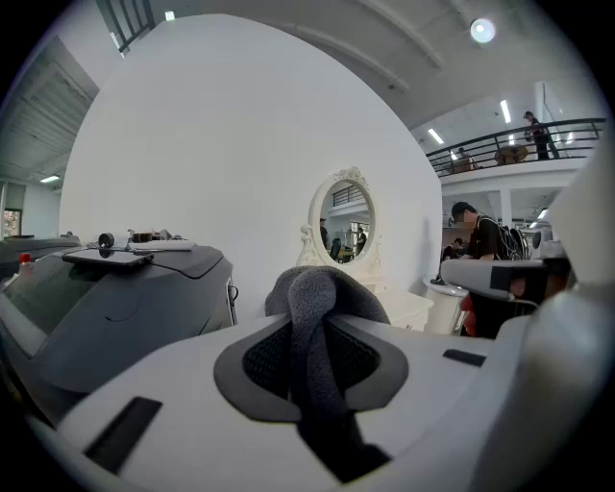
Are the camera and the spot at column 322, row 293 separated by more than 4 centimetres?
yep
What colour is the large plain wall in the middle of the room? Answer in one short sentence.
The wall is white.
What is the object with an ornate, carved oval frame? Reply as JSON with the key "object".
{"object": "mirror"}
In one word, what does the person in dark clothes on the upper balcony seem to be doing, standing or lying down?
Standing
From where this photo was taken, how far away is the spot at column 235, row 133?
63.2 centimetres
